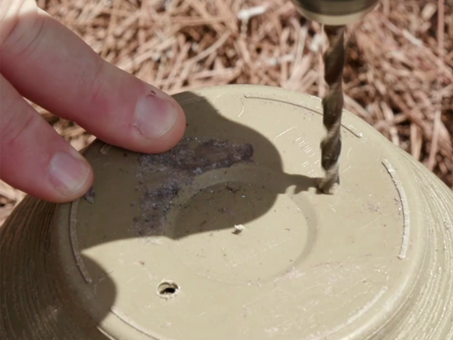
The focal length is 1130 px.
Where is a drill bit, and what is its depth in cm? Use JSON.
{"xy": [332, 106], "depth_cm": 34.5}
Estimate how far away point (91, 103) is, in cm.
36.1
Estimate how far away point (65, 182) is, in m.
0.34
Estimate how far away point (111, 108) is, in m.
0.36
